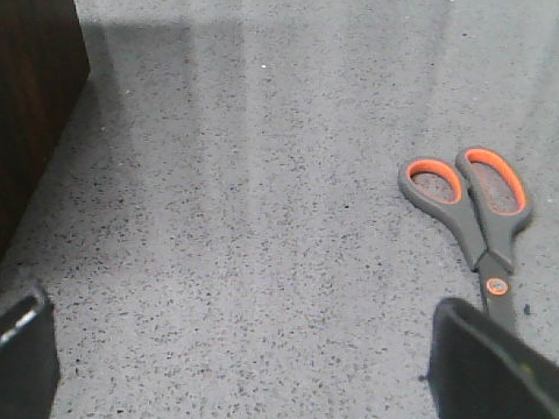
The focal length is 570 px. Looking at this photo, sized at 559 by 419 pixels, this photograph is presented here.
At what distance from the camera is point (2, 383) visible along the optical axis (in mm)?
91

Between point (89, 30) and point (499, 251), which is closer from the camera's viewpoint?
point (499, 251)

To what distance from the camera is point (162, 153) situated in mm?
406

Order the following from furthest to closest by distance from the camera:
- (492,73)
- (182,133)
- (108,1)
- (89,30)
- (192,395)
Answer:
(108,1)
(89,30)
(492,73)
(182,133)
(192,395)

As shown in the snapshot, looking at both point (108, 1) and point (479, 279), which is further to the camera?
point (108, 1)

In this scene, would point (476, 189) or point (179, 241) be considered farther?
point (476, 189)

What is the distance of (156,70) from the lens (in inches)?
19.11

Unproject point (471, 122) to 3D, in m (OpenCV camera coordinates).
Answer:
(0.143, -0.065, 0.434)

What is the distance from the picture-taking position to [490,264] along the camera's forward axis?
328 millimetres

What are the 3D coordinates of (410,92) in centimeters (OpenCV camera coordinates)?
(10.6, -9.5, 46.3)

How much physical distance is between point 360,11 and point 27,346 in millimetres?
532

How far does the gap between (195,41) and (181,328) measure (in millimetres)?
310

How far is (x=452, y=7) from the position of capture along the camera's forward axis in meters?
0.569

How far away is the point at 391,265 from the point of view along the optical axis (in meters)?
0.336

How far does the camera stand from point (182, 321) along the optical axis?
30.6cm

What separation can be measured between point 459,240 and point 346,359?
10.7cm

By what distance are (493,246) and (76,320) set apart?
23.6cm

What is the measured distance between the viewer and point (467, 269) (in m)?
0.336

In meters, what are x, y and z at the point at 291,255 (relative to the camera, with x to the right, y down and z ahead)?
(0.007, 0.027, 0.341)

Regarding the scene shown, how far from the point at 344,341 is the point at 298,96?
8.91 inches

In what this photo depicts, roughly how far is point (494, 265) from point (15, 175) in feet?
0.937

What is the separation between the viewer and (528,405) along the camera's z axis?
0.085 m

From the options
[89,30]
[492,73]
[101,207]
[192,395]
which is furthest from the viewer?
[89,30]
